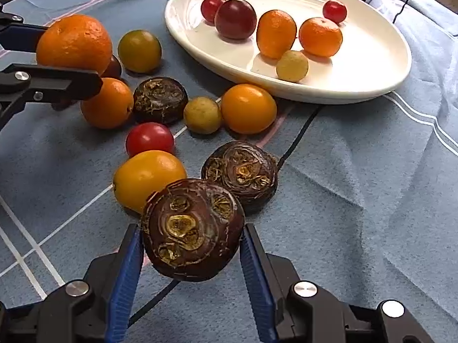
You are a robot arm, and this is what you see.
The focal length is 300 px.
With y growing downward, would a filter keeping objects whose y is greater than the y of the big orange at pixel x=77, y=39 keep the red tomato at pixel x=145, y=137?
yes
To centre the red tomato at pixel x=145, y=137 in view, should the wrist camera pan right or left?
left
If the dark brown wrinkled fruit at pixel x=194, y=221 were moved halfway toward the big orange at pixel x=77, y=39, would it then be right of the big orange at pixel x=77, y=39 in the camera's view?
yes
If I crop a thin strip at a time from the left side, which of the big orange at pixel x=77, y=39 or the dark brown wrinkled fruit at pixel x=194, y=221 stays in the picture longer?
the dark brown wrinkled fruit
